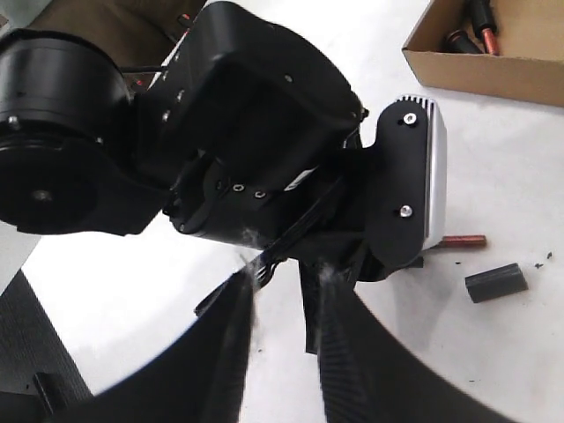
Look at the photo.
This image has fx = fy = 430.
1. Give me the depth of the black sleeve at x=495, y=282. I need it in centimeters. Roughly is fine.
Its depth is about 27 cm.
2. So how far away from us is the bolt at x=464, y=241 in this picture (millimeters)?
Close to 302 mm.
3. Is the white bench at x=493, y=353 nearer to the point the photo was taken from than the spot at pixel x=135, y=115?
no
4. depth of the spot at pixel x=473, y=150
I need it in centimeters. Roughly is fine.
Depth: 34 cm.
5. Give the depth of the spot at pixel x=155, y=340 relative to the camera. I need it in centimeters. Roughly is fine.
It's about 44 cm away.
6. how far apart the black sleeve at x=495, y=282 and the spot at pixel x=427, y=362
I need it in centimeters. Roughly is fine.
Just about 7 cm.
